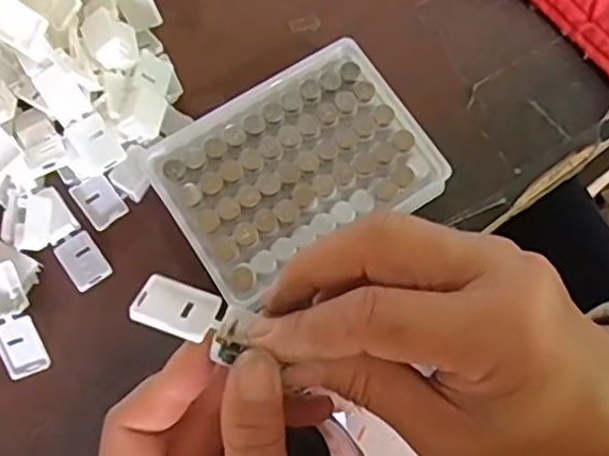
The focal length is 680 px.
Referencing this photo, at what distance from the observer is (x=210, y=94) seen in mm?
378

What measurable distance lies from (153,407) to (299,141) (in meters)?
0.16

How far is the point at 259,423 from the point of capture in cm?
21.9

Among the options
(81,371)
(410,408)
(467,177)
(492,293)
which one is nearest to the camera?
(492,293)

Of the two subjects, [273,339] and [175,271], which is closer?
[273,339]

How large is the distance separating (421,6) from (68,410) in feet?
0.97

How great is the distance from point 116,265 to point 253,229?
0.08 meters

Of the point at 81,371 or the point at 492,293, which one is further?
the point at 81,371

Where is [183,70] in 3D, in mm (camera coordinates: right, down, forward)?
(-68, -89, 382)

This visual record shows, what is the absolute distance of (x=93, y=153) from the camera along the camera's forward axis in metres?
0.33

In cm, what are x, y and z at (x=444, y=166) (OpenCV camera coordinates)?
(7.1, -3.1, 34.4)

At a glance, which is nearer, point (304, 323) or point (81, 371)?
point (304, 323)

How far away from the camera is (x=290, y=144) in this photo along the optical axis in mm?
343

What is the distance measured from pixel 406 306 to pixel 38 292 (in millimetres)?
216

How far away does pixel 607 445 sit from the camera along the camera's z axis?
0.22 m

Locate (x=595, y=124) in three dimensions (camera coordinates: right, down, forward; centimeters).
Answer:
(16.3, -5.8, 38.0)

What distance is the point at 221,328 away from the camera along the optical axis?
23.5 centimetres

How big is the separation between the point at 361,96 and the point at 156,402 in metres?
0.19

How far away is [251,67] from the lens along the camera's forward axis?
0.39 meters

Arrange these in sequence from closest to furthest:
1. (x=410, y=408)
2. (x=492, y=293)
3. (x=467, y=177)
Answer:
(x=492, y=293) → (x=410, y=408) → (x=467, y=177)

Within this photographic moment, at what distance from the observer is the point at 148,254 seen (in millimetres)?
350

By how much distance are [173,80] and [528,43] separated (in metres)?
0.21

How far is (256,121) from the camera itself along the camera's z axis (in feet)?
1.12
